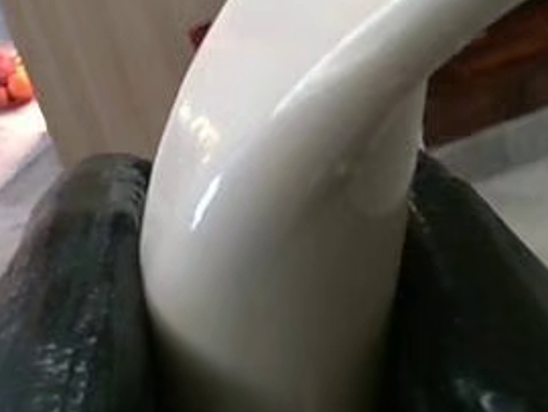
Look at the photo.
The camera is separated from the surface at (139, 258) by 7 centimeters.
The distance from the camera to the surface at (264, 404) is 7 centimeters.
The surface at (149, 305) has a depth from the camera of 7 centimeters.
